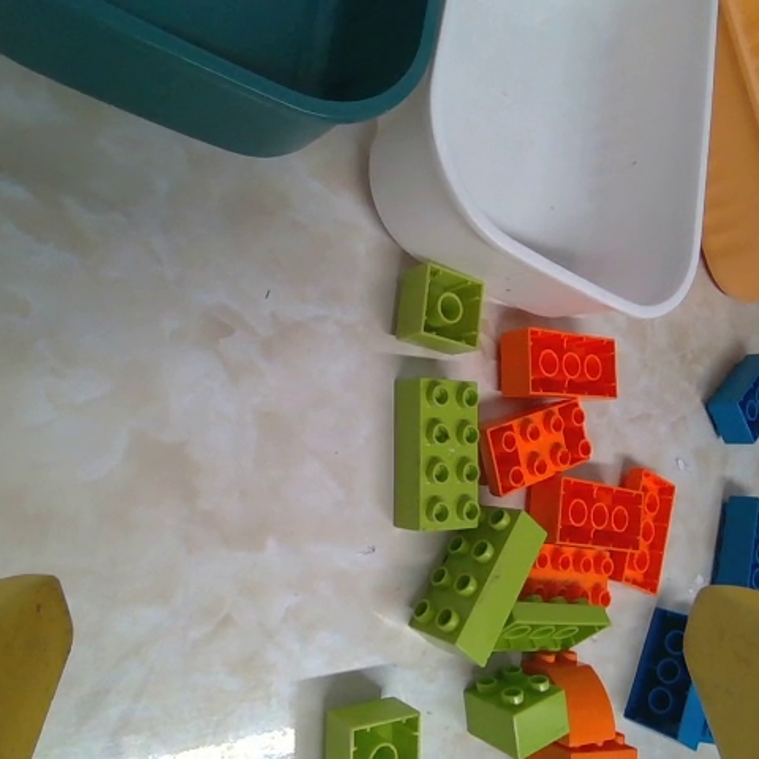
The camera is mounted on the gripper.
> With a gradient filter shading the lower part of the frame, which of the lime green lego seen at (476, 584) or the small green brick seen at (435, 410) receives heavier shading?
the lime green lego
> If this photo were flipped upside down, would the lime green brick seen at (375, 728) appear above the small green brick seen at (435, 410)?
yes
